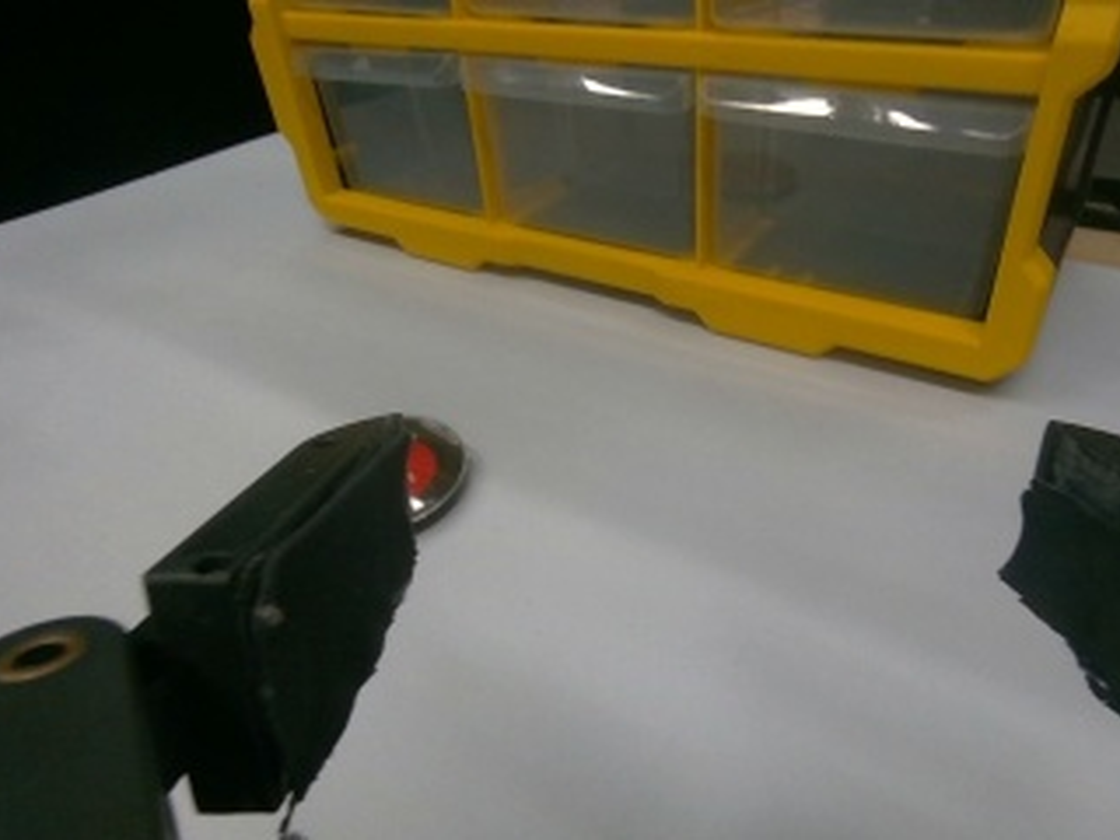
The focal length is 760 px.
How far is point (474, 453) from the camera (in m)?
0.283
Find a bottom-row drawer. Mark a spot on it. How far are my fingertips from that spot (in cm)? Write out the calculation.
Where the fingertips would meet: at (699, 463), depth: about 11.2 cm
Bottom-row drawer: at (859, 183), depth: about 28.3 cm
Ahead = object depth - fingertip depth = 28.3 - 11.2 = 17.1 cm
Right of the fingertips: about 7.3 cm
Down from the fingertips: about -9.4 cm
Distance = sqrt(ahead^2 + right^2 + down^2) = sqrt(17.1^2 + 7.3^2 + (-9.4)^2) = 20.8 cm
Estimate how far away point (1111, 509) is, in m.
0.081
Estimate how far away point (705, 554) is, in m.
0.236
